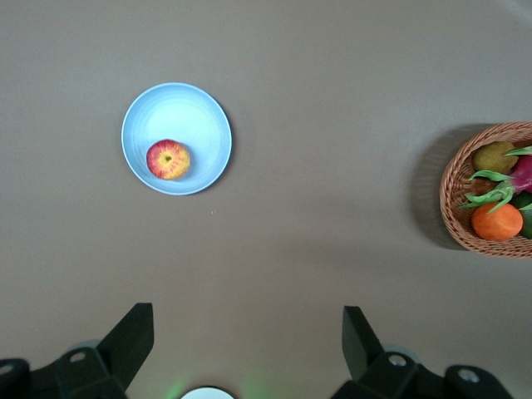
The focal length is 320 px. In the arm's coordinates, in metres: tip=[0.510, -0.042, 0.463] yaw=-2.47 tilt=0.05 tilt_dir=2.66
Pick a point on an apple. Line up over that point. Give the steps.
Apple: pixel (167, 157)
Where the gripper would land: (258, 202)
Gap right in the picture ~ -0.151 m
Gap up in the picture ~ 0.088 m
Picture right, in the arm's axes = (cos(yaw), sin(yaw)) = (cos(-2.47), sin(-2.47)) = (-0.783, -0.622)
Picture up, in the arm's axes = (-sin(yaw), cos(yaw)) = (0.622, -0.783)
Move = gap right * picture right + gap up * picture up = -0.151 * (-0.783, -0.622) + 0.088 * (0.622, -0.783) = (0.173, 0.025) m
Target = tip + move = (0.510, -0.042) + (0.173, 0.025) = (0.683, -0.017) m
Length of the move = sqrt(0.173**2 + 0.025**2) = 0.175 m
Lined up before the move (within 0.02 m)? 0.175 >= 0.02, so no
